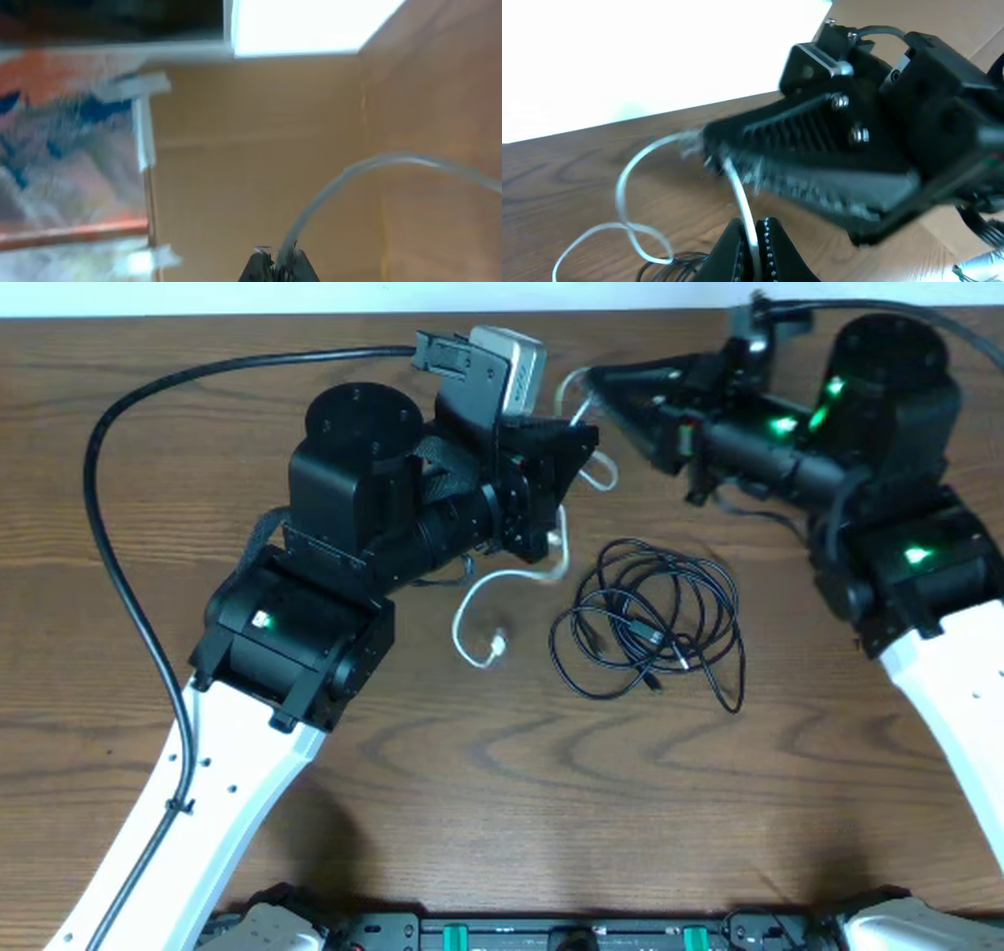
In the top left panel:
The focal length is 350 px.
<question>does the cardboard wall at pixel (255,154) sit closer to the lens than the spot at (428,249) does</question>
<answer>no</answer>
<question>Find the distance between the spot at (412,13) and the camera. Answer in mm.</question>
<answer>The camera is 686 mm from the spot at (412,13).</answer>
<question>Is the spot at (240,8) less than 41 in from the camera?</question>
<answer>yes</answer>
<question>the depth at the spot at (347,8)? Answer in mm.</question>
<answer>It's roughly 741 mm from the lens.</answer>
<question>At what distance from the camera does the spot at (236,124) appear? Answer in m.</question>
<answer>Maybe 0.912 m.</answer>
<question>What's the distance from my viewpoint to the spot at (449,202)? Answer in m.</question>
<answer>The camera is 0.608 m from the spot at (449,202).</answer>
